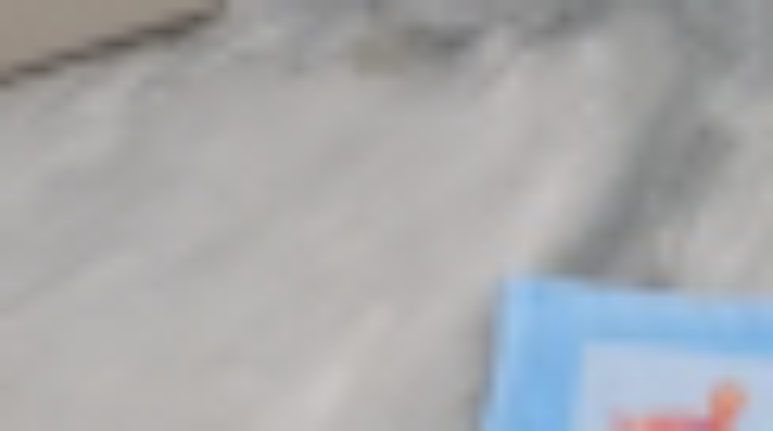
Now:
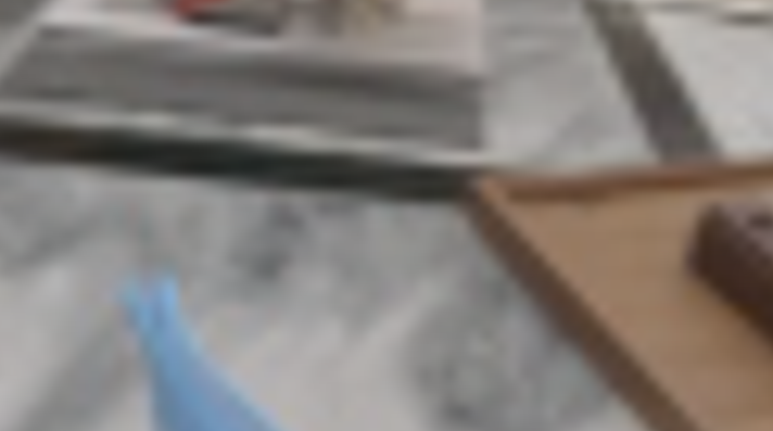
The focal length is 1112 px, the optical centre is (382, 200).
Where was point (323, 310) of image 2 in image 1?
out of view
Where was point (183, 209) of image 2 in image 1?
out of view
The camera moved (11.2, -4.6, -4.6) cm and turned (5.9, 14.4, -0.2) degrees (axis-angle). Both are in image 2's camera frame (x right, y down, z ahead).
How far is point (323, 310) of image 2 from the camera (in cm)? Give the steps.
Same point in image 1: out of view, so can't triangulate
Depth: about 45.9 cm
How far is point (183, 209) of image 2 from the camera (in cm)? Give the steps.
Same point in image 1: out of view, so can't triangulate
Depth: about 51.8 cm
